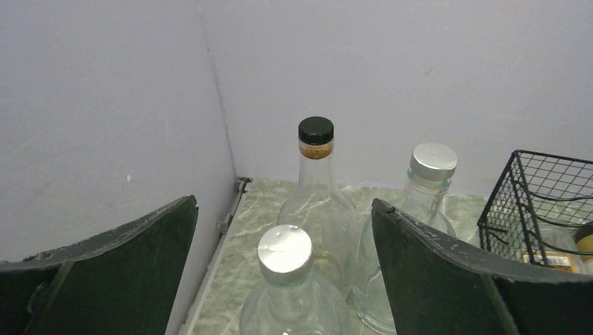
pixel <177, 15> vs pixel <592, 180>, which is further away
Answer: pixel <592, 180>
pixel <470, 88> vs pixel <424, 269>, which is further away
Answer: pixel <470, 88>
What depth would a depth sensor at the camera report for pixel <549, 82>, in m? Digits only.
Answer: 0.390
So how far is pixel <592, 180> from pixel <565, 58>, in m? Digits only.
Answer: 0.216
